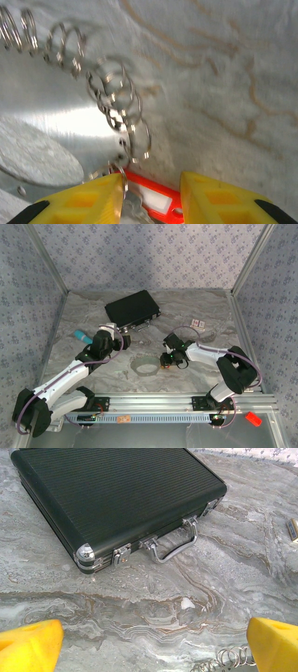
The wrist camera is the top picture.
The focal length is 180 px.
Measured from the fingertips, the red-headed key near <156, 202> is 0.7 in away.
